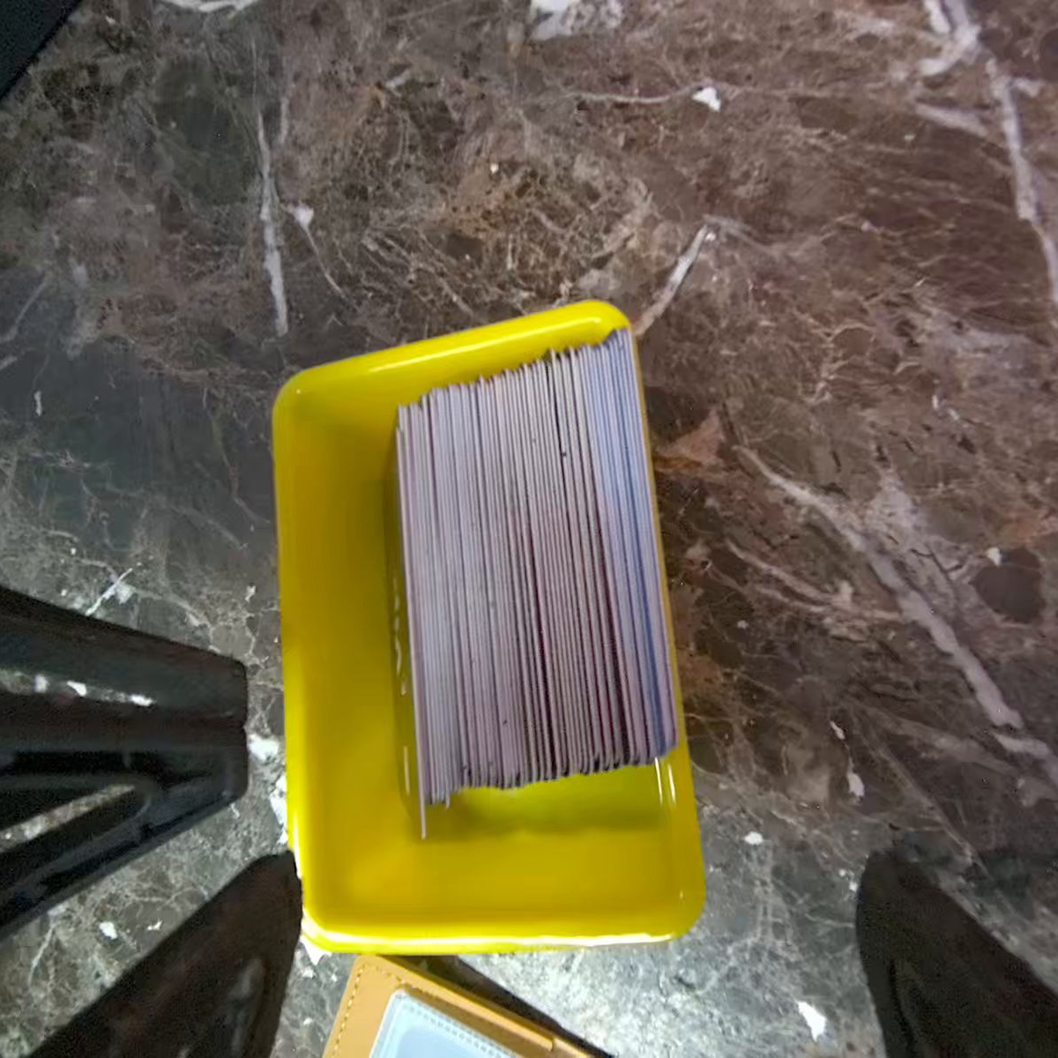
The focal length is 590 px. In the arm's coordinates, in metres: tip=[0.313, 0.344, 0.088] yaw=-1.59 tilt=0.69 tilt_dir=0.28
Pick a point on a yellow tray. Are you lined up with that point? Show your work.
Yellow tray: pixel (554, 865)
Going straight down, the gripper lands at: (630, 796)
Gap right in the picture: about -0.017 m
Gap up in the picture: about -0.012 m
Picture right, in the arm's axes = (cos(yaw), sin(yaw)) = (cos(-1.59), sin(-1.59)) = (-0.019, -1.000)
Picture up, in the arm's axes = (-sin(yaw), cos(yaw)) = (1.000, -0.019)
Move = gap right * picture right + gap up * picture up = -0.017 * (-0.019, -1.000) + (-0.012) * (1.000, -0.019) = (-0.012, 0.017) m
Target = tip + move = (0.313, 0.344) + (-0.012, 0.017) = (0.301, 0.361) m
Distance to move = sqrt((-0.012)^2 + 0.017^2) = 0.021 m
Lined up (within 0.02 m)? 0.021 >= 0.02, so no
